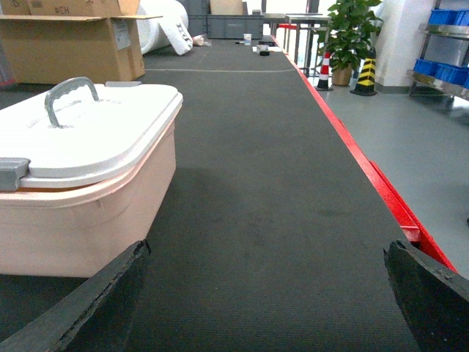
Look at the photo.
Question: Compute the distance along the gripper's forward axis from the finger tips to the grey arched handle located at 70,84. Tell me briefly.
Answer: Roughly 0.318 metres.

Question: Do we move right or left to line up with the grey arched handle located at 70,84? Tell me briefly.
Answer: My answer: left.

